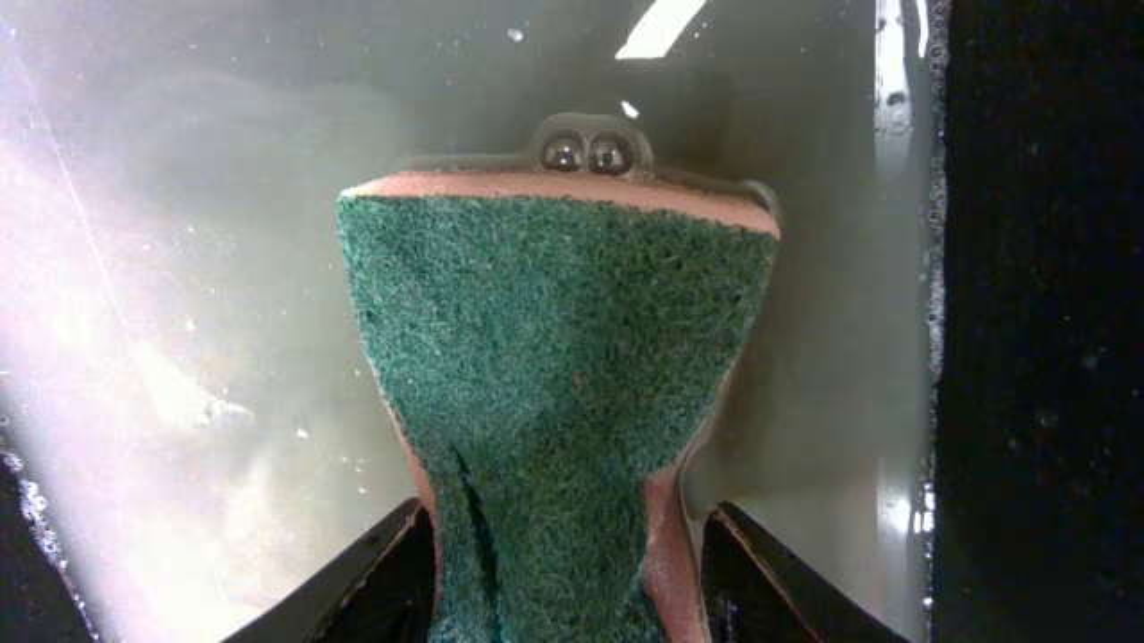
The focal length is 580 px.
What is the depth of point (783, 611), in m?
0.062
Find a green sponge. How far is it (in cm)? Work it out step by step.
Location: (556, 359)
Edges: (376, 377), (728, 377)
Apparent size = 728 − 376 = 352 px
Physical size ≈ 4.5 cm
Depth = focal length × physical size ÷ apparent size = 580 × 4.5 ÷ 352 = 7.4 cm
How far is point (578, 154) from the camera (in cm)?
8.9
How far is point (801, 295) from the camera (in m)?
0.092
